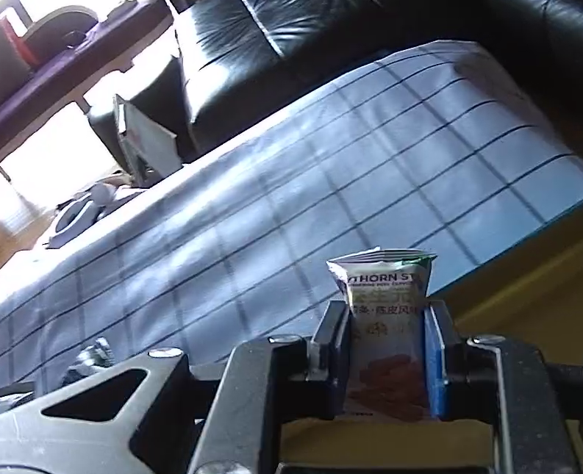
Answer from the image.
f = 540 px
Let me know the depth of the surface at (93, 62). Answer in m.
The surface at (93, 62) sits about 2.214 metres away.
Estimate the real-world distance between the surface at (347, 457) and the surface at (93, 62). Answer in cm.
I get 234.1 centimetres.
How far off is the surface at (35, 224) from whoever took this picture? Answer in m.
2.416 metres.
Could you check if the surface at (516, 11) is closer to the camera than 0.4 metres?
no
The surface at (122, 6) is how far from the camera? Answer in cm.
Maybe 231.0 centimetres.
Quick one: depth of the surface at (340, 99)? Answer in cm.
Around 39.2 centimetres.
